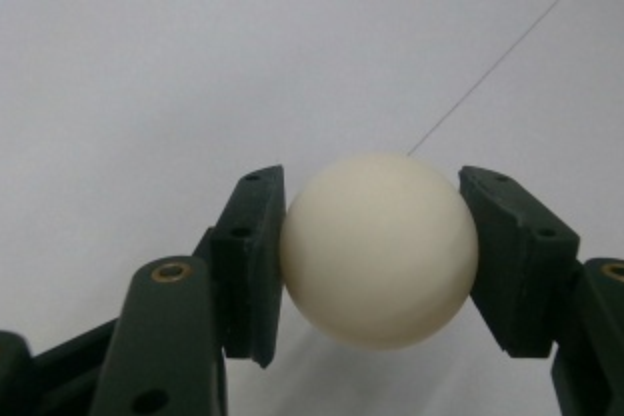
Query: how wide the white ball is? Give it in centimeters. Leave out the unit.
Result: 4.4
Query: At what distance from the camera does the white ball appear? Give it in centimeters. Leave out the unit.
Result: 8.6
